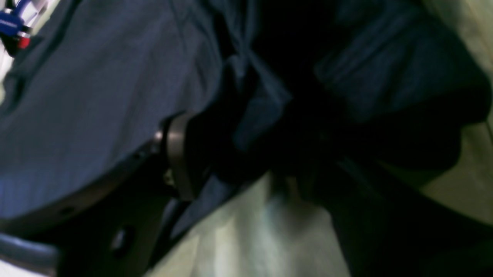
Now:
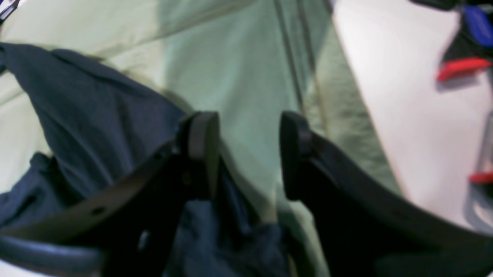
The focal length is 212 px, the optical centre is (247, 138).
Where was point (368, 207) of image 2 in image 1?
on the gripper
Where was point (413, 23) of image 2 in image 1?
out of view
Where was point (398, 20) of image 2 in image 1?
out of view
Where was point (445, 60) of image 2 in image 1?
out of view
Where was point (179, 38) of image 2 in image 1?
out of view
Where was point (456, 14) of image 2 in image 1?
out of view
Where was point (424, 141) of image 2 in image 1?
out of view
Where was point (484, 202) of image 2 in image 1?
out of view
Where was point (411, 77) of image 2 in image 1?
out of view
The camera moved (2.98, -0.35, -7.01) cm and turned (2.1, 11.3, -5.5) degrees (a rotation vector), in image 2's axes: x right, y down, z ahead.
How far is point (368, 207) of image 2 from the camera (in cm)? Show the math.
Same point in image 1: it moves with the camera, so can't triangulate
Depth ≈ 5.5 cm
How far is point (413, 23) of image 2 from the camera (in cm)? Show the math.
Same point in image 1: out of view, so can't triangulate
Depth ≈ 16.7 cm
